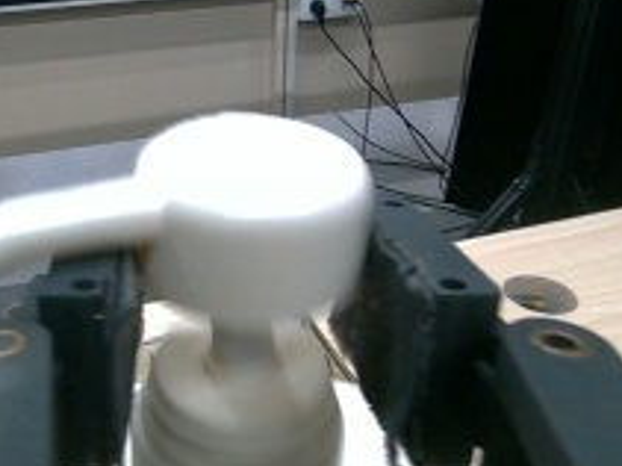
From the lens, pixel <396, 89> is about 178.9 cm away.
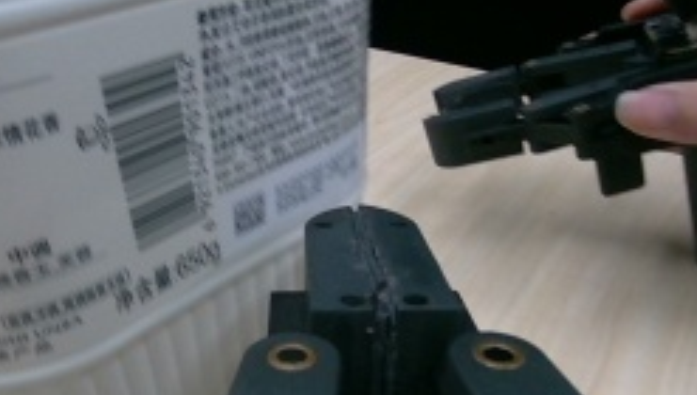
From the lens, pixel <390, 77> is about 56.7 cm away.
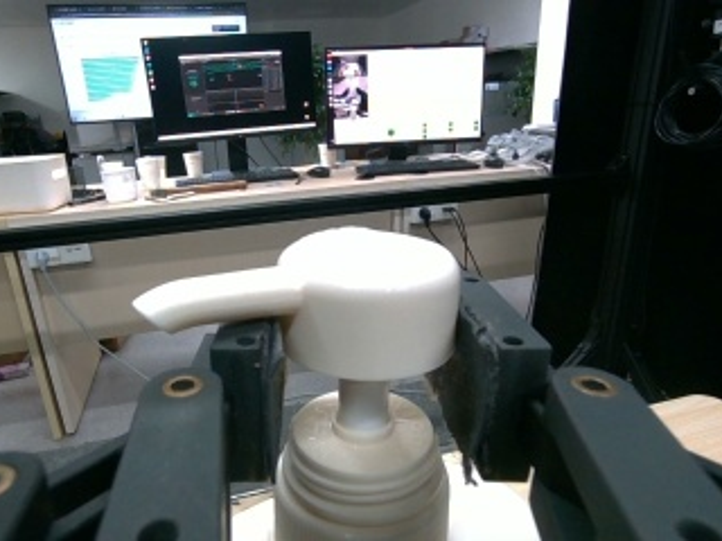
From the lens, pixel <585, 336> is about 150.9 cm away.
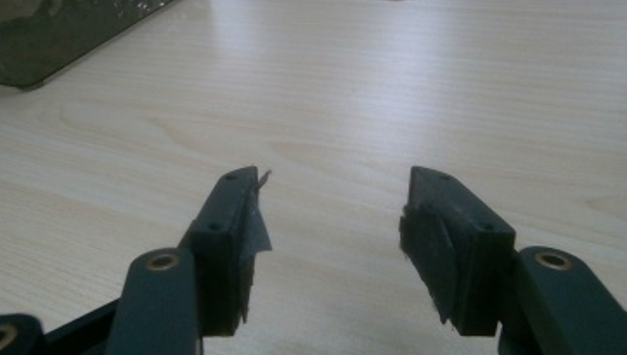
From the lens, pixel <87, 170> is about 22.1 cm away.
